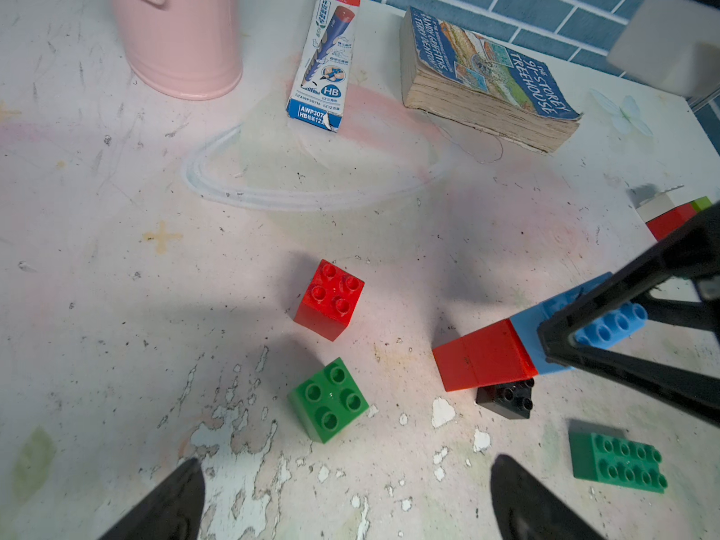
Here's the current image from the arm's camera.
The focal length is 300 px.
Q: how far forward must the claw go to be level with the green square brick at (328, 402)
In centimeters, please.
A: 5.9
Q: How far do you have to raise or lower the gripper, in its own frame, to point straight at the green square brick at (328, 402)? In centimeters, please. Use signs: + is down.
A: 3.8
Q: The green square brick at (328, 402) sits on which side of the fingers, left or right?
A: left
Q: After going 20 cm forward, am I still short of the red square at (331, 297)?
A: Nope
